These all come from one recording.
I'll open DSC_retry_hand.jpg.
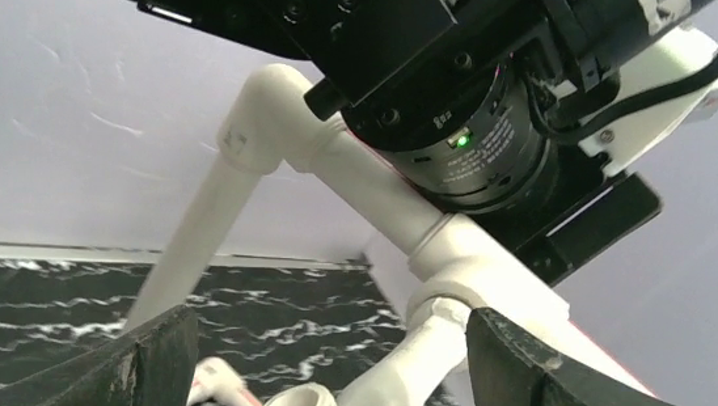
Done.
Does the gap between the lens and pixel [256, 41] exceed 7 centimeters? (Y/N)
Y
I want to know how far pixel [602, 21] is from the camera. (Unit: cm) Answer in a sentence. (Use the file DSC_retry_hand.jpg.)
The camera is separated from pixel [602, 21] by 17.1 centimeters.
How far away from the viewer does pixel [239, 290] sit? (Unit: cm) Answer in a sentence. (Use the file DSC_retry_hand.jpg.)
Pixel [239, 290] has a depth from the camera of 73.8 centimeters.
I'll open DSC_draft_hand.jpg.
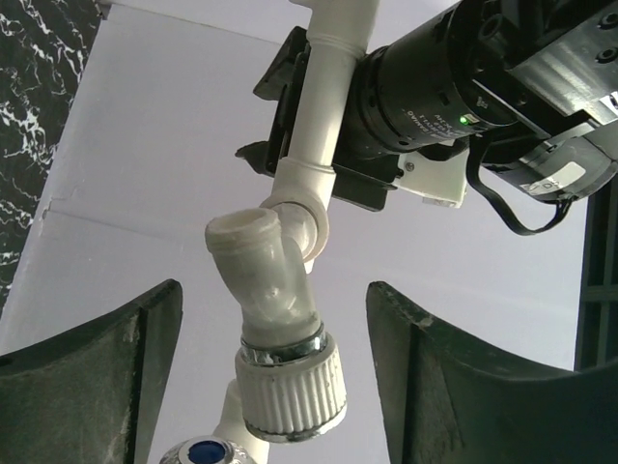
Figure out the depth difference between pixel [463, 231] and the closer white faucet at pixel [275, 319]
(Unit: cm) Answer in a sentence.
The extra depth of pixel [463, 231] over the white faucet at pixel [275, 319] is 66.5 centimeters.
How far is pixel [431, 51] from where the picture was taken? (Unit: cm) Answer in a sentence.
The camera sees pixel [431, 51] at a depth of 17.9 centimeters.
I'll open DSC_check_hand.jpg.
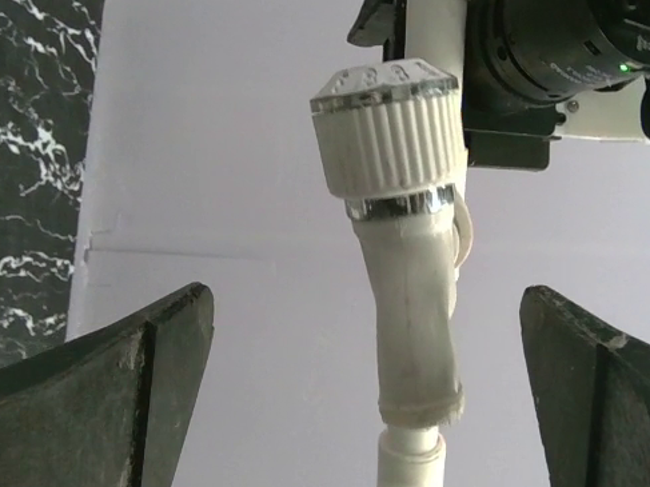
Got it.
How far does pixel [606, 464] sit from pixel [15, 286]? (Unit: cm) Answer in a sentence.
Pixel [606, 464] lies at a distance from pixel [15, 286] of about 63.6 centimeters.
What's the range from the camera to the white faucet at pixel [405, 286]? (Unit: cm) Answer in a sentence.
The camera's distance to the white faucet at pixel [405, 286] comes out to 14.6 centimeters.
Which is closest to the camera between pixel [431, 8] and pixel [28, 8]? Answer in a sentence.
Comparing pixel [431, 8] and pixel [28, 8], the smaller distance from the camera belongs to pixel [431, 8].
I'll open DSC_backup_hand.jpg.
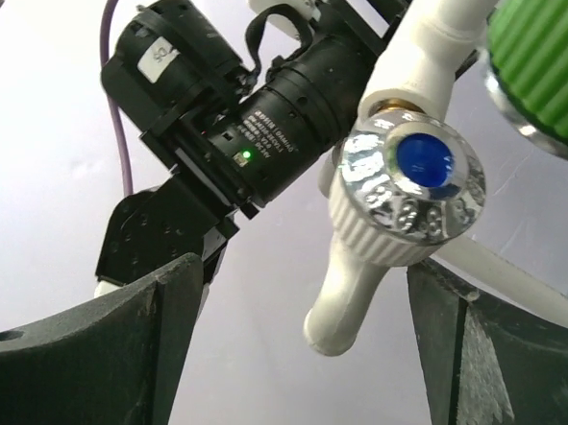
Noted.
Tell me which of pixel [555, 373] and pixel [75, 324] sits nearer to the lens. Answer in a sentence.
Out of pixel [555, 373] and pixel [75, 324], closest to the camera is pixel [555, 373].
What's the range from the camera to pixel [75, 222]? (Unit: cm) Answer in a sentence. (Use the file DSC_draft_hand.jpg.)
Pixel [75, 222] is at a depth of 67.9 centimeters.
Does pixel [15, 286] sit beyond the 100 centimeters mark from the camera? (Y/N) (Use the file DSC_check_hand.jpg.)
N
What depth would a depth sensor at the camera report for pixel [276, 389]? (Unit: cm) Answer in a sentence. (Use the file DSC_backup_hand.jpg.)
As far as I can tell, pixel [276, 389] is 62.6 centimeters from the camera.
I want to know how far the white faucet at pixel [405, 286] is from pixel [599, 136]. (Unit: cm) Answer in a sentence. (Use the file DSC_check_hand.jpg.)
Pixel [599, 136] lies at a distance from the white faucet at pixel [405, 286] of about 19.6 centimeters.
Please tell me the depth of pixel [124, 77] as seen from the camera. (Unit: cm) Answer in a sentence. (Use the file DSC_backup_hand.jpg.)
Pixel [124, 77] appears at a camera distance of 24.4 centimeters.
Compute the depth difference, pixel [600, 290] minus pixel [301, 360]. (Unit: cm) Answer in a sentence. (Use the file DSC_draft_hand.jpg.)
The depth of pixel [600, 290] exceeds that of pixel [301, 360] by 210.9 centimeters.
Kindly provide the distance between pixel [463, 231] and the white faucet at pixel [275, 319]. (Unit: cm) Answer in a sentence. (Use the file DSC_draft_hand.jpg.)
The 3D distance between pixel [463, 231] and the white faucet at pixel [275, 319] comes to 72.9 centimeters.
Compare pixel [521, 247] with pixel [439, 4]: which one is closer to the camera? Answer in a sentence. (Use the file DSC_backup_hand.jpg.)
Of pixel [439, 4] and pixel [521, 247], the one nearer the lens is pixel [439, 4].
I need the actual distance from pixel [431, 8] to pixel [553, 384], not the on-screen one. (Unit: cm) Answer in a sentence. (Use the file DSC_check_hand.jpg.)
The segment joining pixel [431, 8] and pixel [553, 384] has a length of 17.5 centimeters.
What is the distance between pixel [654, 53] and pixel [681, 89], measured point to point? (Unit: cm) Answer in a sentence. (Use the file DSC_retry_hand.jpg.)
Between pixel [654, 53] and pixel [681, 89], the distance is 2.0 centimeters.
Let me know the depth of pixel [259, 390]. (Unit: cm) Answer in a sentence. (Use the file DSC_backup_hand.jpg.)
Pixel [259, 390] lies at roughly 62.6 centimeters from the camera.
